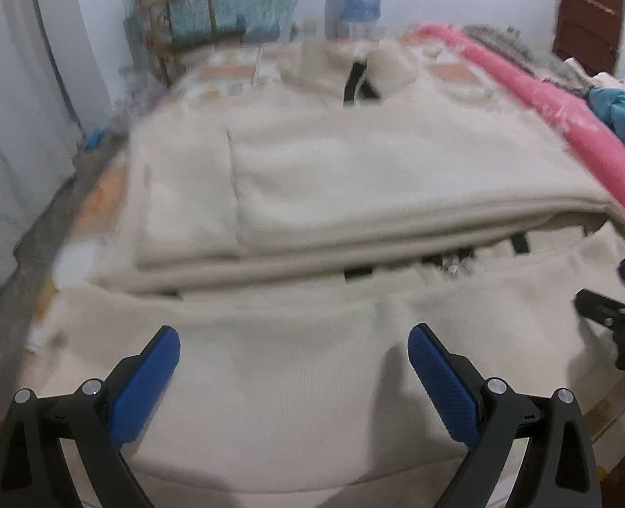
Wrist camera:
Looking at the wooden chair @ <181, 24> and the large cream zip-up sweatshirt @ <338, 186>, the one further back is the wooden chair.
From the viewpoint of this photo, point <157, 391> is 3.2 in away.
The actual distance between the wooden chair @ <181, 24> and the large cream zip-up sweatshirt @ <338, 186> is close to 79.4 in.
